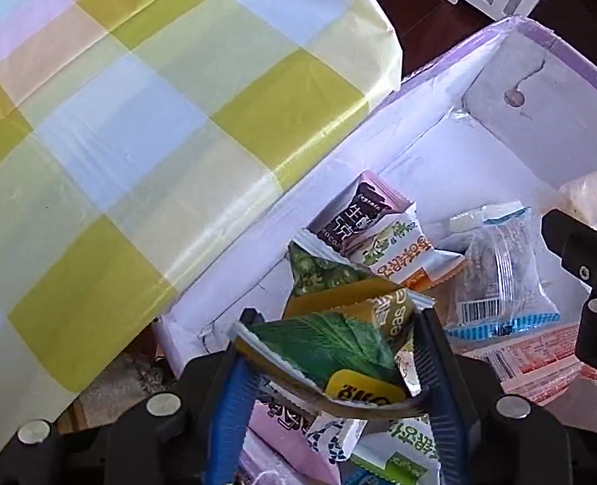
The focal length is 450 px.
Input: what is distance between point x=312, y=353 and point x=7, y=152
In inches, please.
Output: 6.1
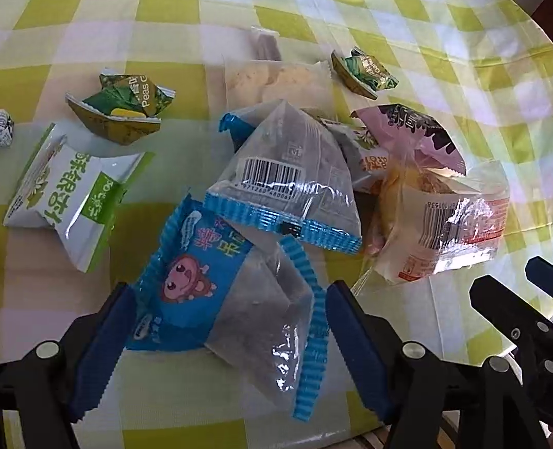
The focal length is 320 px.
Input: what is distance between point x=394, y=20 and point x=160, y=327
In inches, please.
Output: 17.4
